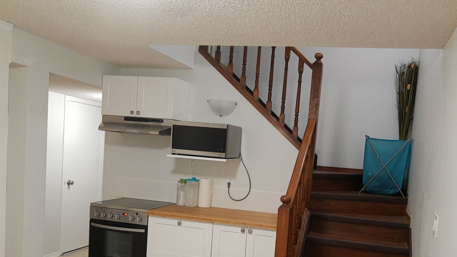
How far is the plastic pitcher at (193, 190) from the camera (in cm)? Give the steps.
Edges: (193, 177), (191, 207)
Actual size ≈ 30.0 cm
Size in pixels = √((193 - 191)² + (207 - 177)²) = 30 px
Focal length ≈ 410 px
Distance from the camera = focal length × actual size / size in pixels = 410 × 30.0 / 30 = 410.0 cm
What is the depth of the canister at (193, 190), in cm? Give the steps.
Edges: (193, 177), (190, 207)
Actual size ≈ 29.9 cm
Size in pixels = √((193 - 190)² + (207 - 177)²) = 30 px
Distance from the camera = focal length × actual size / size in pixels = 410 × 29.9 / 30 = 408.6 cm
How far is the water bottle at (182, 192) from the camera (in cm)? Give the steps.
Edges: (182, 178), (180, 205)
Actual size ≈ 27.4 cm
Size in pixels = √((182 - 180)² + (205 - 178)²) = 27 px
Distance from the camera = focal length × actual size / size in pixels = 410 × 27.4 / 27 = 416.1 cm
